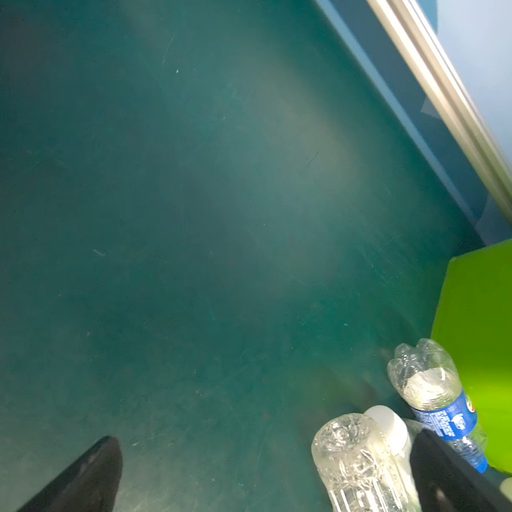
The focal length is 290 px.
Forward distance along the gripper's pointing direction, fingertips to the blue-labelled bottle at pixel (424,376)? 0.144 m
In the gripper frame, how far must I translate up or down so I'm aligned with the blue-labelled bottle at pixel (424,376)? down 0.116 m
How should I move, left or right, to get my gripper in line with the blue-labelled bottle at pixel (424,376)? right
